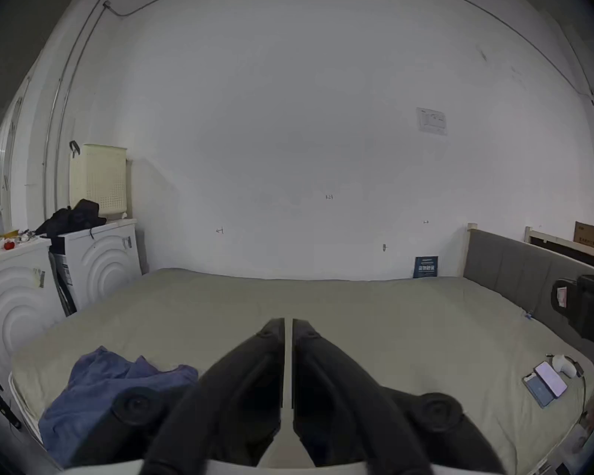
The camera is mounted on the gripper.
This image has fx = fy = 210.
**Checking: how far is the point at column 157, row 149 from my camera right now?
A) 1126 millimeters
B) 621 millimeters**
A)

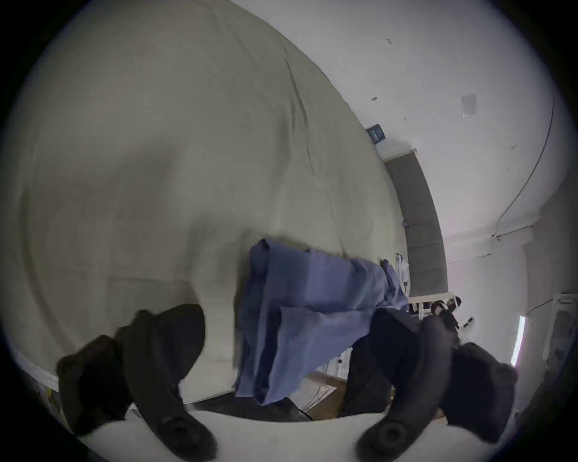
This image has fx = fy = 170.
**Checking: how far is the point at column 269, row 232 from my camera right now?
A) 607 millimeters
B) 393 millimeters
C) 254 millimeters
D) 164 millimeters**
D)

